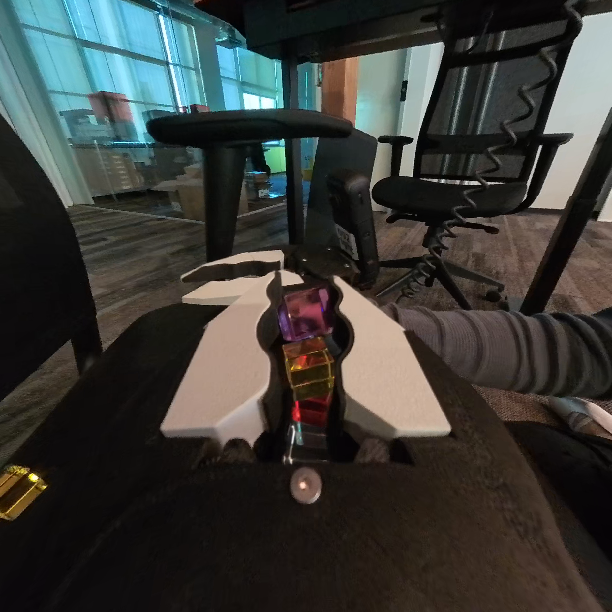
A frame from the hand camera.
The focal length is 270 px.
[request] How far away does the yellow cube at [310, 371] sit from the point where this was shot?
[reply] Approximately 16.1 centimetres.
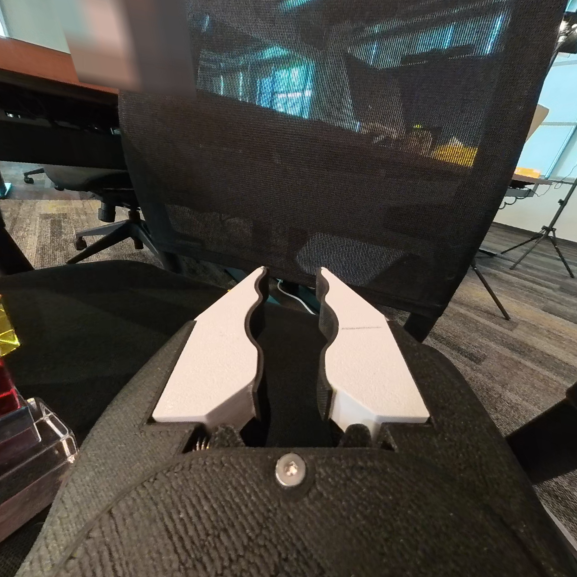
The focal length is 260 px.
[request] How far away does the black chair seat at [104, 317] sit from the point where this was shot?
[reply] Approximately 26.5 centimetres.
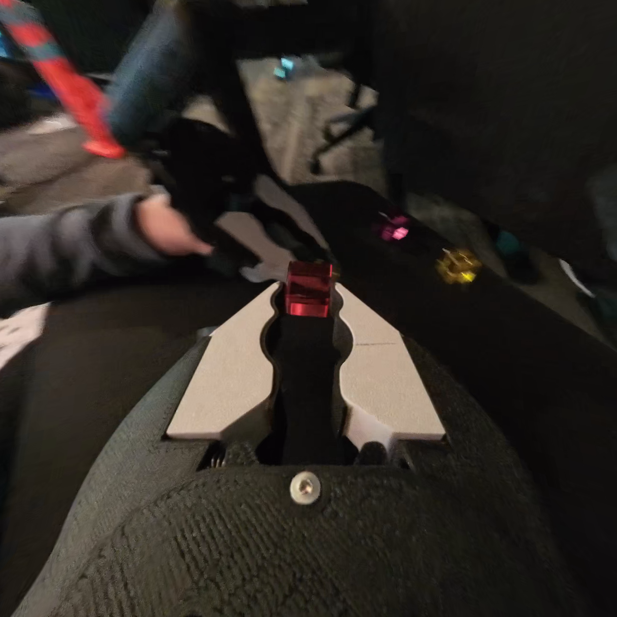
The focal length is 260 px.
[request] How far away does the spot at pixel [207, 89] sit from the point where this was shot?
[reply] Approximately 14.0 centimetres.
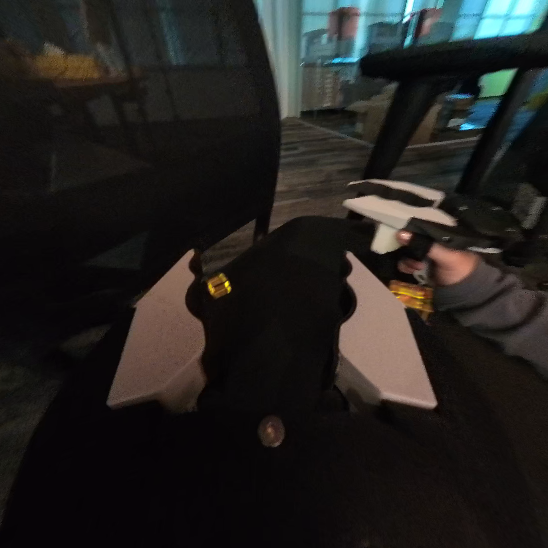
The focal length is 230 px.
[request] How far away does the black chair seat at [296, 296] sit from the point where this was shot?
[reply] Approximately 32.1 centimetres.
